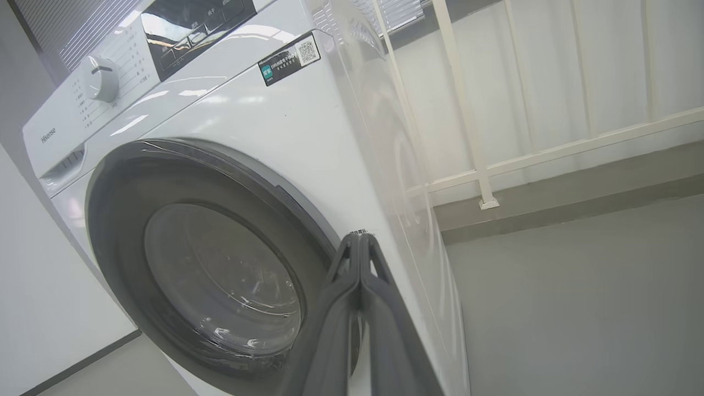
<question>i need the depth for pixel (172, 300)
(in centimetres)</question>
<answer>47.6</answer>
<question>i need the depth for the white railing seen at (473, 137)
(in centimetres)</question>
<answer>93.1</answer>
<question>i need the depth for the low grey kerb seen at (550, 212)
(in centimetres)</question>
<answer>88.6</answer>
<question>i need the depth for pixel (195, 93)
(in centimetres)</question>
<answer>29.8</answer>
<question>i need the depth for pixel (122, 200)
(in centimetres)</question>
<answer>37.3</answer>
